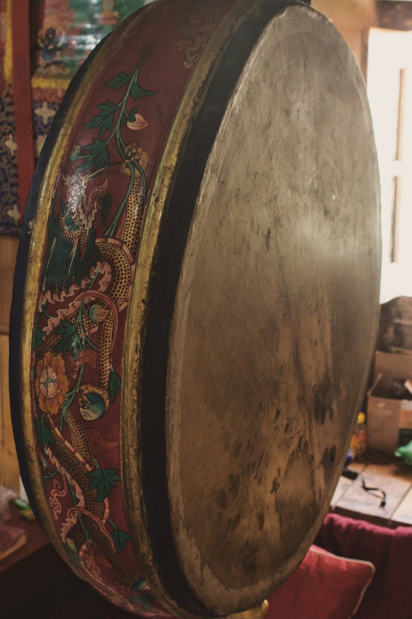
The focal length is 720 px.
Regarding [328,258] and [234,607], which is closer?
[234,607]

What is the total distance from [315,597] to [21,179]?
5.63 feet

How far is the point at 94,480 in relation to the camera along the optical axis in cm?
75

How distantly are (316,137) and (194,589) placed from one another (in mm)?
635

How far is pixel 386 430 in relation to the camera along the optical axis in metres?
2.57

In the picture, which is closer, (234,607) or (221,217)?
(221,217)

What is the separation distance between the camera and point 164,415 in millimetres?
704

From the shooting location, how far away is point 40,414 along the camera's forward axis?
778 millimetres

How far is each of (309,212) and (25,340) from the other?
46cm

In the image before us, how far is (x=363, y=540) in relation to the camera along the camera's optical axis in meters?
2.21

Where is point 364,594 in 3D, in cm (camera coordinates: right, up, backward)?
(49, -87, -219)

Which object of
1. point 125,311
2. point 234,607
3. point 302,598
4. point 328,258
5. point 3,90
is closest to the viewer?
point 125,311

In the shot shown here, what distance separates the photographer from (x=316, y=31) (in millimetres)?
1023

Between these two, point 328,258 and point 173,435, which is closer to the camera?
point 173,435

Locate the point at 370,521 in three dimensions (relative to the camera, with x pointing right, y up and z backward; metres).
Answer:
(0.52, -0.66, -2.25)

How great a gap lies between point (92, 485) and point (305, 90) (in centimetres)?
60

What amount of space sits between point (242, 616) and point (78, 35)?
1.95 metres

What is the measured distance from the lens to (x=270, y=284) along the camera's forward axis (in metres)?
0.92

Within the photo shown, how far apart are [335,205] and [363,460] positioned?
5.38 feet

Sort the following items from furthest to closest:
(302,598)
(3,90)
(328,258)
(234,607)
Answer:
(3,90) > (302,598) > (328,258) > (234,607)

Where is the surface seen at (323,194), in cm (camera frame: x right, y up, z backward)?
(18, 17, -108)

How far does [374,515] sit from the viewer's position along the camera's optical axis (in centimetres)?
222

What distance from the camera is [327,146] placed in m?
1.09
